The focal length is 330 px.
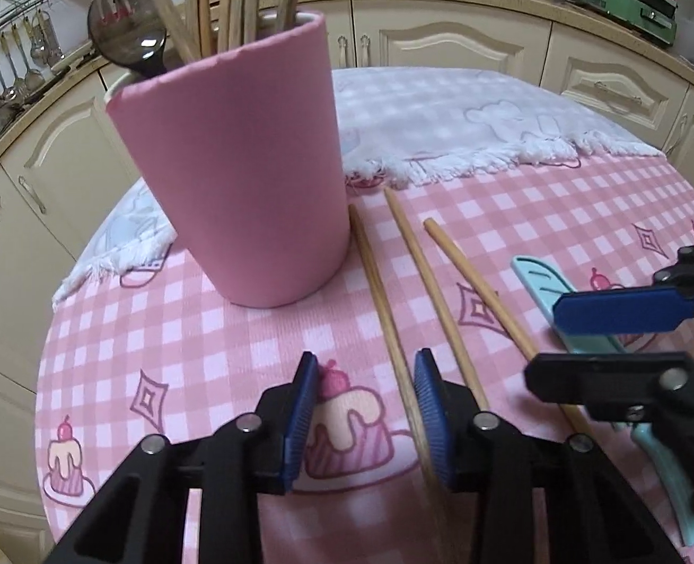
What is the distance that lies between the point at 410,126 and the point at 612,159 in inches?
7.12

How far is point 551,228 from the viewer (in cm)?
15.9

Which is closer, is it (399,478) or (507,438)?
(507,438)

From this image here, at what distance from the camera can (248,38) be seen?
0.337 ft

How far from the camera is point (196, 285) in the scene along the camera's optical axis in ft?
0.530

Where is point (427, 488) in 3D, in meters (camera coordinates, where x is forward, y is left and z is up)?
(0.100, -0.028, -0.076)

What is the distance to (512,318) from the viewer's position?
0.131 meters

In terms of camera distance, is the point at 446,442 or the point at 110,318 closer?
the point at 446,442

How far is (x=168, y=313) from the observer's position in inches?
6.04

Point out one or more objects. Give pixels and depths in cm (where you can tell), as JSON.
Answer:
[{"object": "dark spoon", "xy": [131, 43]}, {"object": "white fringed towel", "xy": [467, 125], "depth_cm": 21.7}, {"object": "pink holder cup", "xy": [235, 168], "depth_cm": 8.8}, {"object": "pink checked cloth", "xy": [176, 347], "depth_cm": 14.2}]

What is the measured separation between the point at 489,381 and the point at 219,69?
14.0cm

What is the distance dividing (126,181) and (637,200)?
1285mm

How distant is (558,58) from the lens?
45.1 centimetres

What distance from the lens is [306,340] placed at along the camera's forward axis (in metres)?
0.139

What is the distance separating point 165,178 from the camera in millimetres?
87

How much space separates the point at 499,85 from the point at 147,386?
378 mm

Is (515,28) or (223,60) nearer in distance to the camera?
(223,60)

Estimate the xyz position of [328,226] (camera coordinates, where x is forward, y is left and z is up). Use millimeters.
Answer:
(134, 8, 23)
